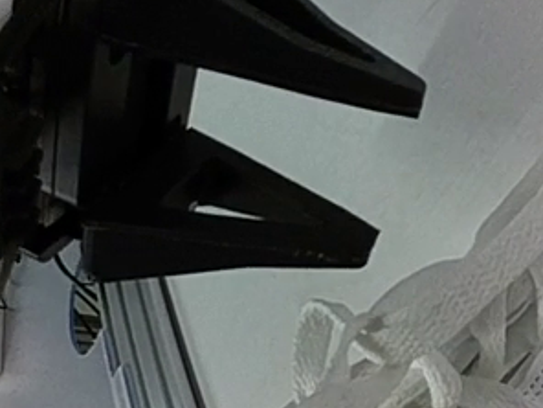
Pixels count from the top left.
<question>Tell me the distance between the camera and pixel [59, 127].</question>
<answer>In camera coordinates, pixel [59, 127] has a depth of 154 millimeters.</answer>
<question>Please tell me the depth of pixel [182, 228] as seen from the camera.</question>
<answer>From the lens, pixel [182, 228] is about 168 millimeters away.</answer>
<question>Where along the depth axis is pixel [331, 6], counting from the camera?</question>
<answer>Seen from the camera, pixel [331, 6] lies at a depth of 351 millimeters.</answer>
<question>Could you tell me how far apart pixel [331, 6] and pixel [59, 127] really are?</question>
<answer>The actual distance between pixel [331, 6] and pixel [59, 127] is close to 236 millimeters.</answer>
<question>Would you say pixel [485, 4] or pixel [334, 127] is farther from the camera?</question>
<answer>Of pixel [485, 4] and pixel [334, 127], the more remote from the camera is pixel [334, 127].</answer>
<question>Length of the straight line joining pixel [485, 4] and pixel [334, 127]?</question>
<answer>The real-world distance between pixel [485, 4] and pixel [334, 127] is approximately 105 millimeters.</answer>
<question>Is pixel [520, 195] nearer the camera than pixel [37, 381], or is it the reverse?</question>
<answer>Between pixel [520, 195] and pixel [37, 381], the one that comes first in depth is pixel [520, 195].</answer>
